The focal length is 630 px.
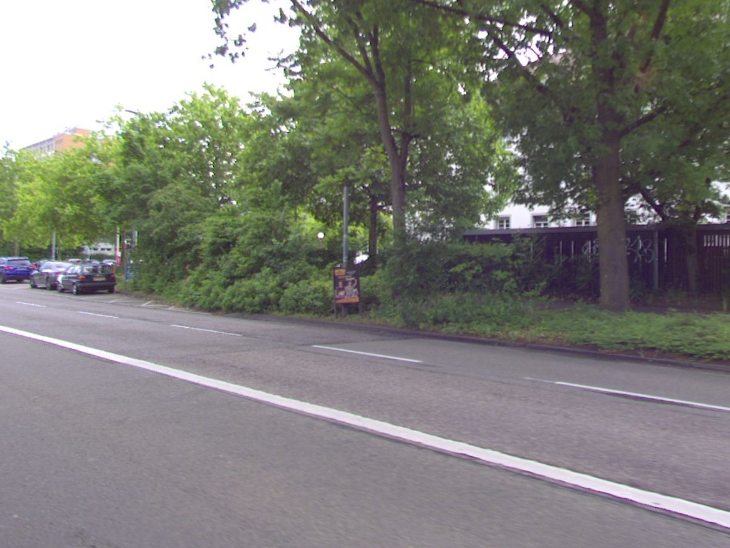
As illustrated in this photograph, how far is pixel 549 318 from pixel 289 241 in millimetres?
8893

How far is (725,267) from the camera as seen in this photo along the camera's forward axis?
1867cm

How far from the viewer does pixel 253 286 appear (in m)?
18.9

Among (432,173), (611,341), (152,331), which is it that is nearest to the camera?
(611,341)

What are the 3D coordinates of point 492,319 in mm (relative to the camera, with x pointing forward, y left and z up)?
(12666, -2610, -900)

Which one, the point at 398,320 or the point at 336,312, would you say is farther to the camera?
the point at 336,312

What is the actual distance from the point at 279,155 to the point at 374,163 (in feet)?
25.5

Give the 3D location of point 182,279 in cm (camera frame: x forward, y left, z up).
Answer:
(2653, 725, -15)

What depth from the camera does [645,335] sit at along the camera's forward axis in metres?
10.0

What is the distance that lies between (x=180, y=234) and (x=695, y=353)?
20.1 m

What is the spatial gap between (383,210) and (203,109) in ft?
47.5

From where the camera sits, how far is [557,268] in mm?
20560

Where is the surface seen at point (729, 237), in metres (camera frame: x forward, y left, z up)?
(18.47, -11.50, 1.09)

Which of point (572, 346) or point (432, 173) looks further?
point (432, 173)

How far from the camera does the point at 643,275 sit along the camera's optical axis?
24236 millimetres

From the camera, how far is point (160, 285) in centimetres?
2710

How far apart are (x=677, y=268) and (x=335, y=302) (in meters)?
11.5

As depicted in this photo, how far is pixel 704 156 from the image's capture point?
11013mm

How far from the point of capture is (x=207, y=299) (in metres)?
21.2

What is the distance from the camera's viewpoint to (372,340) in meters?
12.9

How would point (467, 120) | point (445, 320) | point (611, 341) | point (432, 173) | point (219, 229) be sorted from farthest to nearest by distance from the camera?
point (432, 173), point (467, 120), point (219, 229), point (445, 320), point (611, 341)

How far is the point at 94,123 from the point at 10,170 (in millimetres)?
25198
